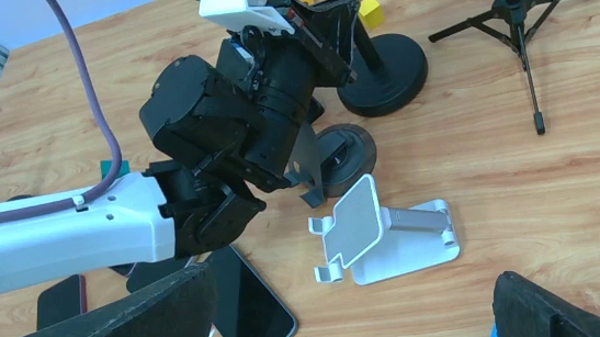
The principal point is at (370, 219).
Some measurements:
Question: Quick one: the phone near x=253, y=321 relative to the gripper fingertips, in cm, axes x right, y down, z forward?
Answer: -11.6, 8.9, 34.3

